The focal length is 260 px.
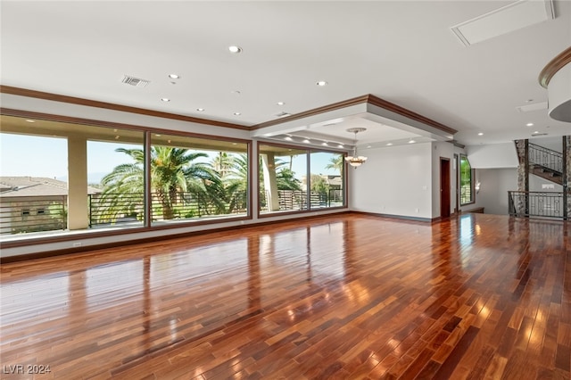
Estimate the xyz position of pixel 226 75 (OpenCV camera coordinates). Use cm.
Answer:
(-89, -171, 390)

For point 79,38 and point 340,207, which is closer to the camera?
point 79,38

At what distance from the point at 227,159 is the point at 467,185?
37.3 feet

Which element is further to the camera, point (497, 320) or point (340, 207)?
point (340, 207)

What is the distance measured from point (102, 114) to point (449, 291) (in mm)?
6720

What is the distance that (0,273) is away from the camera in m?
3.98

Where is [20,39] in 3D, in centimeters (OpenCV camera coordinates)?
(-293, -167, 290)

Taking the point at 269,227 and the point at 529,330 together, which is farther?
the point at 269,227

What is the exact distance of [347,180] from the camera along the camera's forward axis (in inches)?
431

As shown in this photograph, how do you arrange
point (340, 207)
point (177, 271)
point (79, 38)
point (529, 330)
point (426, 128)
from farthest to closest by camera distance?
point (340, 207) → point (426, 128) → point (177, 271) → point (79, 38) → point (529, 330)

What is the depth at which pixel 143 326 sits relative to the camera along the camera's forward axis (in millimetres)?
2451

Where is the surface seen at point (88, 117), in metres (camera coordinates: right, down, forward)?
(-3.91, -1.44, 5.20)

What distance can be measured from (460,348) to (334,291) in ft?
4.51

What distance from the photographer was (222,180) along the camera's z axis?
8.00 meters

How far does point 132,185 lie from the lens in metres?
6.36

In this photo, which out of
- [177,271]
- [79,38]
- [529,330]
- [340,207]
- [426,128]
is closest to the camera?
[529,330]

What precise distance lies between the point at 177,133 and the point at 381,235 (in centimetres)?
561

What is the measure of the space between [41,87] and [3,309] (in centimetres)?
356

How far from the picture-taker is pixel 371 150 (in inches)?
411

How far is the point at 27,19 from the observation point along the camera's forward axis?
2564mm

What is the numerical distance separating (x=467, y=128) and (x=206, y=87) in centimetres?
749

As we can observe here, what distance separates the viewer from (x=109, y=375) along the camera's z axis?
1829mm

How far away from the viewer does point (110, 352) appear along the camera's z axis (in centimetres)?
208
